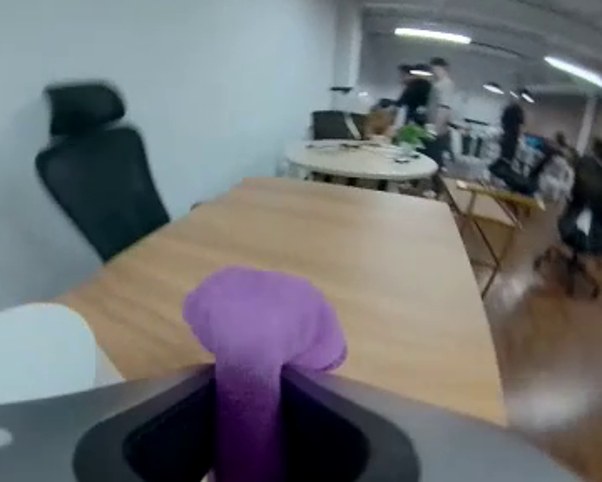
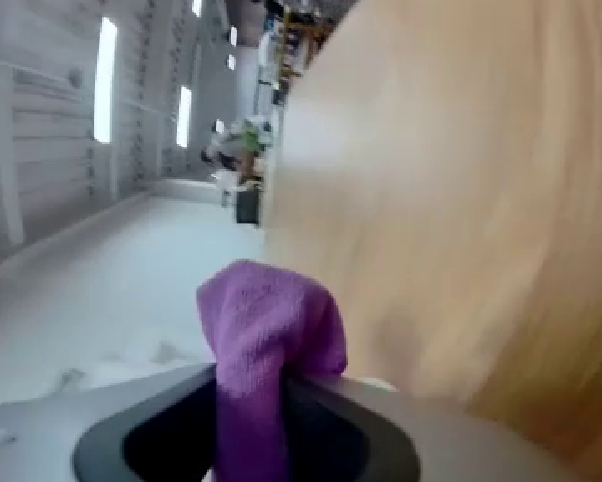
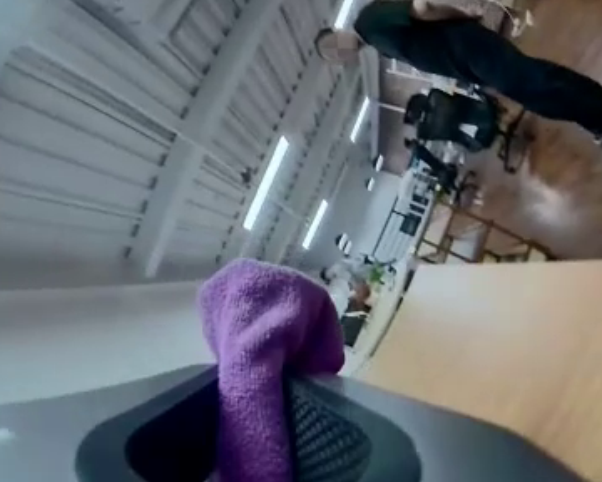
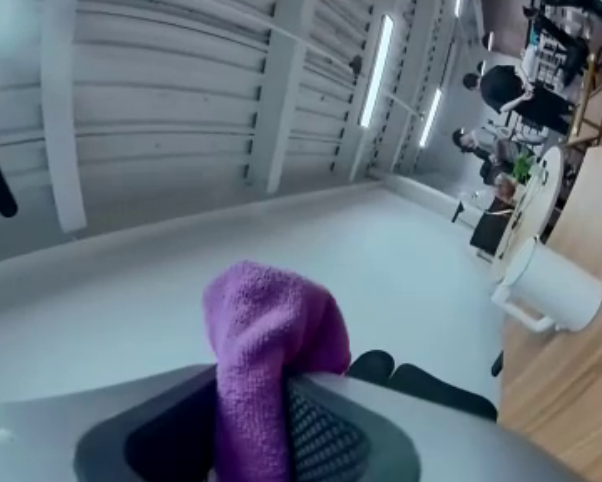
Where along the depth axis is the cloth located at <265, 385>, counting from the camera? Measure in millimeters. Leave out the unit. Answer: 84
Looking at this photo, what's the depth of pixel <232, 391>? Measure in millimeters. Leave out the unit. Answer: 82
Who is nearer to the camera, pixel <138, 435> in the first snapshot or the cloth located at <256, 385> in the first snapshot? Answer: pixel <138, 435> in the first snapshot
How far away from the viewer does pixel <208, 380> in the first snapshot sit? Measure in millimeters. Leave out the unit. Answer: 81
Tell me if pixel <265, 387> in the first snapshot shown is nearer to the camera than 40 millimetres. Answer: No.
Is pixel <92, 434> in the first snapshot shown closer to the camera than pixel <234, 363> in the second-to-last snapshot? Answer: Yes.
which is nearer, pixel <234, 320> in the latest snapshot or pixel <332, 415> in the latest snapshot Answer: pixel <332, 415> in the latest snapshot
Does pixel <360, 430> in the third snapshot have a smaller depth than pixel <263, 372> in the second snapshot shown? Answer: Yes.
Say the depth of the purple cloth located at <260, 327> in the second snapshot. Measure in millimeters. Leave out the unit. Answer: 93
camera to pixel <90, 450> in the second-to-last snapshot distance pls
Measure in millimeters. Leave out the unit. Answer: 36
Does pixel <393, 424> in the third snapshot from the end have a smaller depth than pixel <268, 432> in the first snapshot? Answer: Yes.
